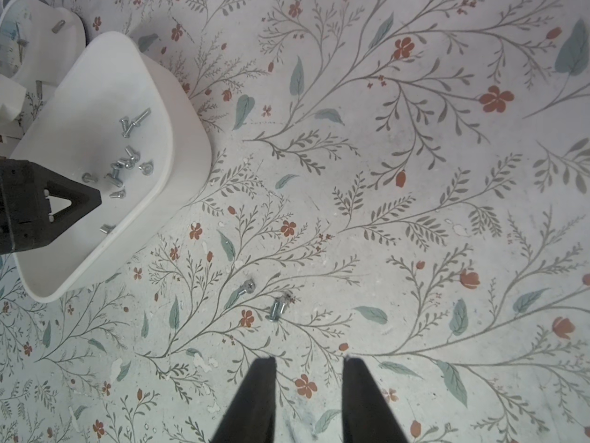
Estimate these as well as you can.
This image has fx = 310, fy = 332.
> Quick check: fingertips to the storage box near (185, 126), along the approach axis, how far?
A: 387 millimeters B: 107 millimeters C: 203 millimeters
C
> State the up/down offset of the storage box near (185, 126) from the gripper's pointing line in the gripper frame.
18 millimeters up
> Tell me which way, left or right, the TCP should go for the storage box near (185, 126).
A: left B: right
A
